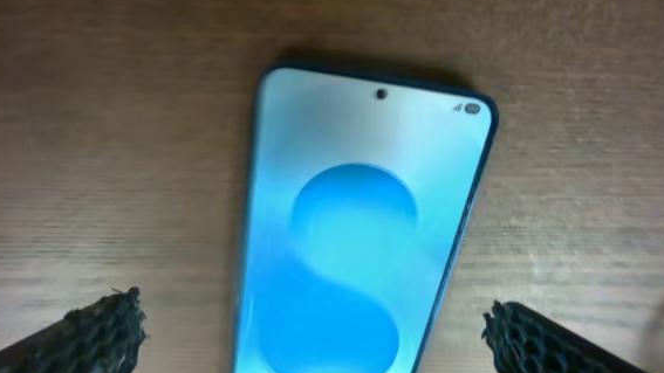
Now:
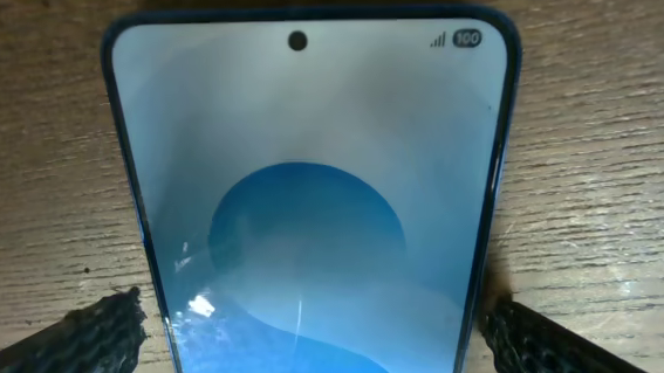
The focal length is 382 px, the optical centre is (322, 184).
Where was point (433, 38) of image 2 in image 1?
[455, 105]
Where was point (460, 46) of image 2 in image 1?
[468, 112]
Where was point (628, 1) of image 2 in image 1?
[552, 103]
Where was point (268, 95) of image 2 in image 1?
[356, 122]
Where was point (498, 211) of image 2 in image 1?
[471, 212]
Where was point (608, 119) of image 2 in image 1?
[537, 164]
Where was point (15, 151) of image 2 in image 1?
[158, 131]
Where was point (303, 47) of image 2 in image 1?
[383, 98]
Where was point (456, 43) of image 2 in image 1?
[466, 110]
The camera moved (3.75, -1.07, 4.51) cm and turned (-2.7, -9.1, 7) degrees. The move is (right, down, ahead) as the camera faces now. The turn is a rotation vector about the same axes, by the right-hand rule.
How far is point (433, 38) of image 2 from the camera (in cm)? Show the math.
Match in image 1: (455, 105)
Lens distortion: small
Corrected for the turn = (455, 105) rotated by (2.7, 9.1, -7) degrees = (517, 59)
Shift in x = 517 − 433 = 84 px
Pixels from centre = 517 − 322 = 195 px
Depth = (focal length × move right − pixels from centre × move ahead) ÷ shift = (382 × 3.75 − 195 × 4.51) ÷ 84 = (1432.5 − 879.45) ÷ 84 = 553.05 ÷ 84 = 6.6 cm
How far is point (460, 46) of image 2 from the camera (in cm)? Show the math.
Match in image 1: (468, 112)
Lens distortion: small
Corrected for the turn = (468, 112) rotated by (2.7, 9.1, -7) degrees = (532, 64)
Shift in x = 532 − 460 = 72 px
Pixels from centre = 532 − 322 = 210 px
Depth = (focal length × move right − pixels from centre × move ahead) ÷ shift = (382 × 3.75 − 210 × 4.51) ÷ 72 = (1432.5 − 947.1) ÷ 72 = 485.4 ÷ 72 = 6.7 cm
